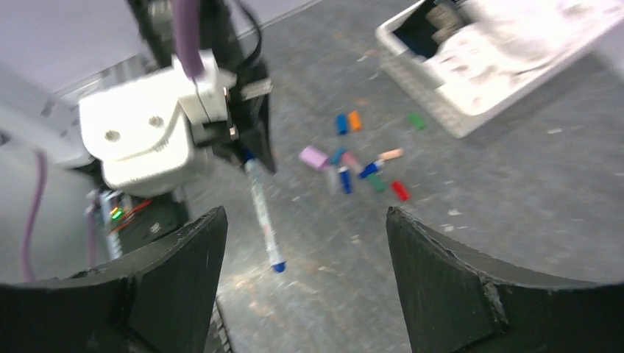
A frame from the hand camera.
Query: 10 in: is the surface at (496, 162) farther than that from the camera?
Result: Yes
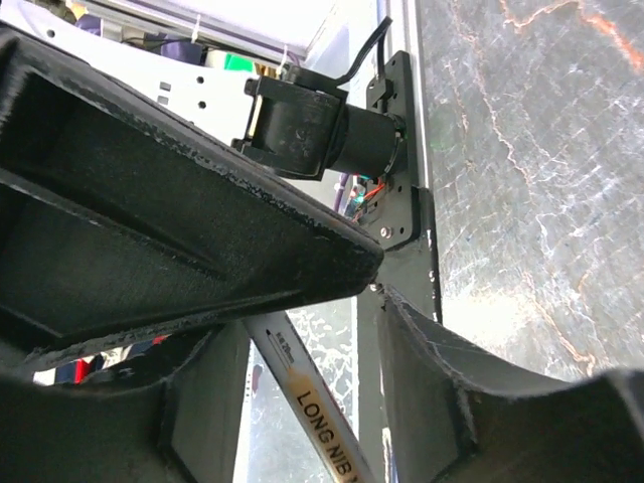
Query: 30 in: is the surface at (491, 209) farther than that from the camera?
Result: No
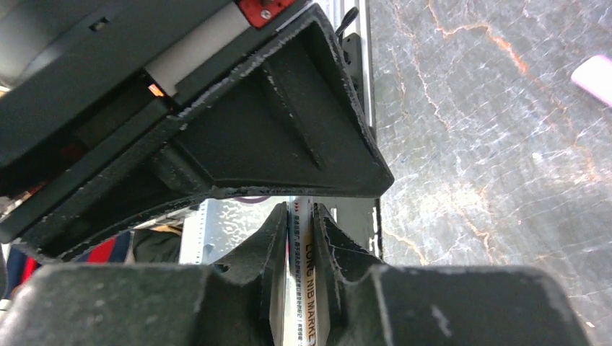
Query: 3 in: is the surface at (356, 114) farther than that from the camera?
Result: Yes
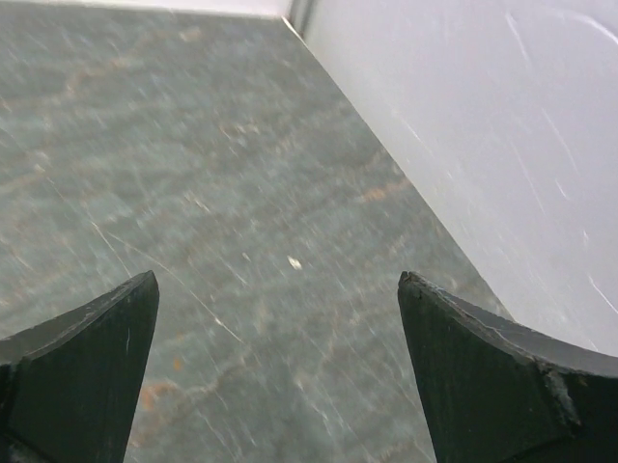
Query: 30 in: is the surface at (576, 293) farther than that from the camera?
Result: No
